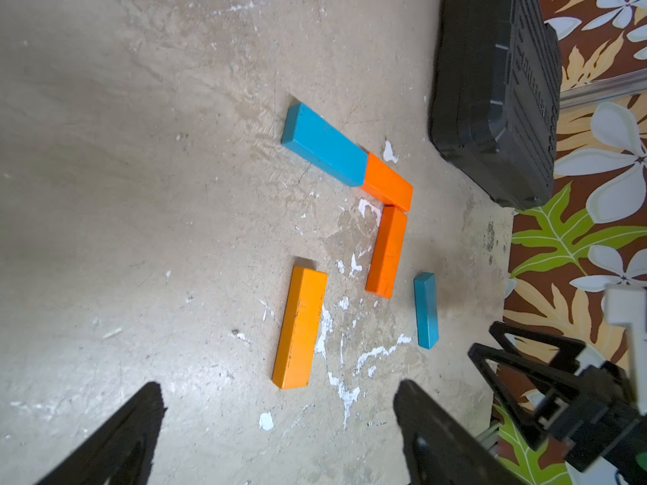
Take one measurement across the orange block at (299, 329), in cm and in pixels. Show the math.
Real span ≈ 3.1 cm
Endpoints: (282, 326), (318, 333)
Span in the image = √((318 − 282)² + (333 − 326)²) = 37 px
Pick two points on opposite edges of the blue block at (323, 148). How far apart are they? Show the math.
Real span ≈ 3.3 cm
Endpoints: (314, 164), (336, 130)
Span in the image = √((336 − 314)² + (164 − 130)²) = 40 px
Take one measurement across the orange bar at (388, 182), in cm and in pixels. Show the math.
Real span ≈ 3.4 cm
Endpoints: (377, 199), (395, 172)
Span in the image = √((395 − 377)² + (199 − 172)²) = 32 px
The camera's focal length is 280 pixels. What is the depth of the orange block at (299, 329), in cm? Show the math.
Depth = focal length × real span ÷ span in the image = 280 × 3.1 ÷ 37 = 23.5 cm
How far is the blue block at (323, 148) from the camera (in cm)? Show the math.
Depth = focal length × real span ÷ span in the image = 280 × 3.3 ÷ 40 = 23.1 cm
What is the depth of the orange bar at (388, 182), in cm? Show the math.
Depth = focal length × real span ÷ span in the image = 280 × 3.4 ÷ 32 = 29.8 cm
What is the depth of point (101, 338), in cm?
14.5
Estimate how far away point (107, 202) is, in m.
0.144
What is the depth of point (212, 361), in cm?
18.5
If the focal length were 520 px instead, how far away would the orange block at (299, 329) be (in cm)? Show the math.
Depth = focal length × real span ÷ span in the image = 520 × 3.1 ÷ 37 = 43.6 cm
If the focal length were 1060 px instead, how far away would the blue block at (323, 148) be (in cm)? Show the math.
Depth = focal length × real span ÷ span in the image = 1060 × 3.3 ÷ 40 = 87.5 cm
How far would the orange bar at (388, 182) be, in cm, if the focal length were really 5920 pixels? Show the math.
Depth = focal length × real span ÷ span in the image = 5920 × 3.4 ÷ 32 = 629.0 cm
